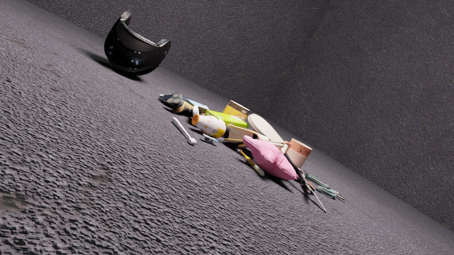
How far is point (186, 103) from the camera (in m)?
1.200
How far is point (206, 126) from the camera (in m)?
0.971
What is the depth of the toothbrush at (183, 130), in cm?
86.8
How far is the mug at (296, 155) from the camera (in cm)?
119.4
